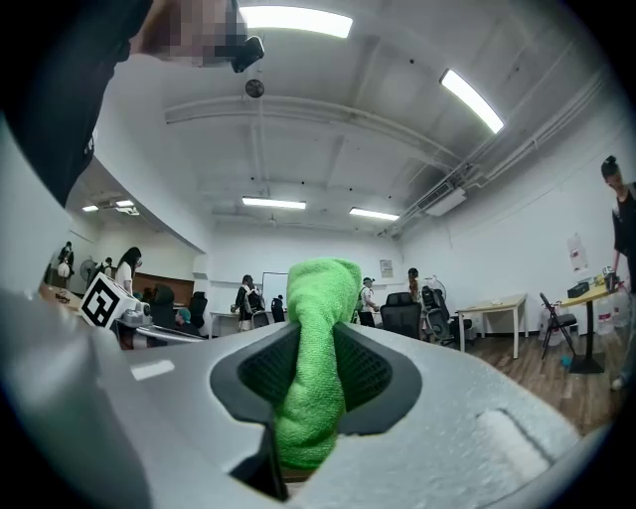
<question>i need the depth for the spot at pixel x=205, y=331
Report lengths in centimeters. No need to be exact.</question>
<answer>Roughly 263 cm.</answer>
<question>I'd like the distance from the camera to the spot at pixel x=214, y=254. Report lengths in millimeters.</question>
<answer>Roughly 3336 mm.</answer>
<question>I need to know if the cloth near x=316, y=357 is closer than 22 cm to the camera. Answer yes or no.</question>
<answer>Yes.</answer>
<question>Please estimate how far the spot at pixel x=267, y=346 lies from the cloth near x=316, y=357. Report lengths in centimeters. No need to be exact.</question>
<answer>Roughly 4 cm.</answer>
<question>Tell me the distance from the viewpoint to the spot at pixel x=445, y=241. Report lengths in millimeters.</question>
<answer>Roughly 2950 mm.</answer>
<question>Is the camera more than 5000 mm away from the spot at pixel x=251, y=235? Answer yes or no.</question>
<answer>No.</answer>
